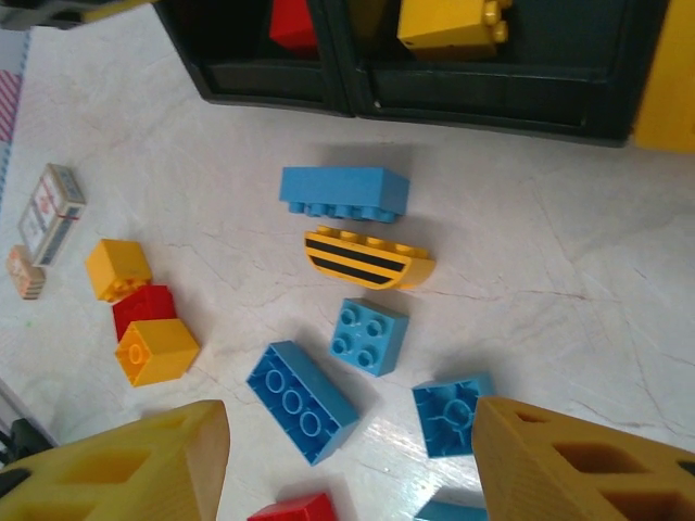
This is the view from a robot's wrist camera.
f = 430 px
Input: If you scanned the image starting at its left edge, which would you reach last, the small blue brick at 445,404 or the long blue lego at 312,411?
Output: the small blue brick
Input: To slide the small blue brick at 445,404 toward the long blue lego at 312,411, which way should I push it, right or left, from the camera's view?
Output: left
